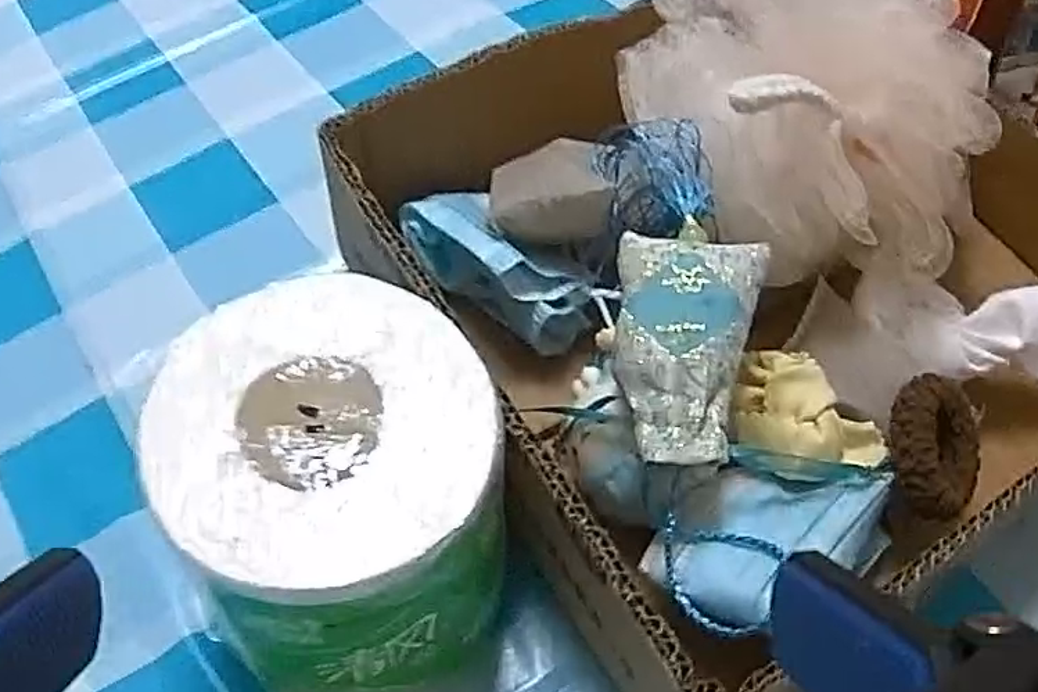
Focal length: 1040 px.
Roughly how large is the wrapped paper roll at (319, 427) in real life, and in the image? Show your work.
Physical span ≈ 12.2 cm
Endpoints: (317, 275), (323, 688)
Apparent span = √((323 − 317)² + (688 − 275)²) = 413 px
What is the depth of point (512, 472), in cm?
31.2
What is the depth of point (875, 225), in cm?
33.3
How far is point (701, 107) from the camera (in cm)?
34.2
